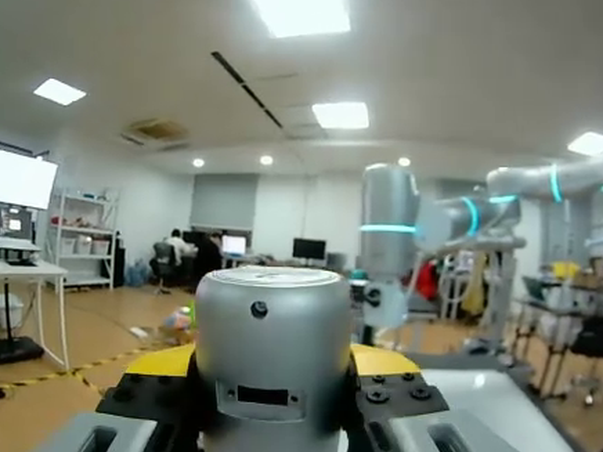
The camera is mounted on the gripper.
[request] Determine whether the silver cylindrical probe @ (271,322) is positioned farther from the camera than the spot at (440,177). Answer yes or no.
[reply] no
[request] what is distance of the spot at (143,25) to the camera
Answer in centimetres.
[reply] about 167.8 cm
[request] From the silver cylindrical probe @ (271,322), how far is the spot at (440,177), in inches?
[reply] about 214.0 in
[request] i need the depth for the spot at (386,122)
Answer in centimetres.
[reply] about 337.9 cm
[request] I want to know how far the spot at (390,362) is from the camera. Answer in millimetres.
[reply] about 86 mm
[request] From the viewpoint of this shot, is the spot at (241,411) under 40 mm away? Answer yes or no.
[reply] no
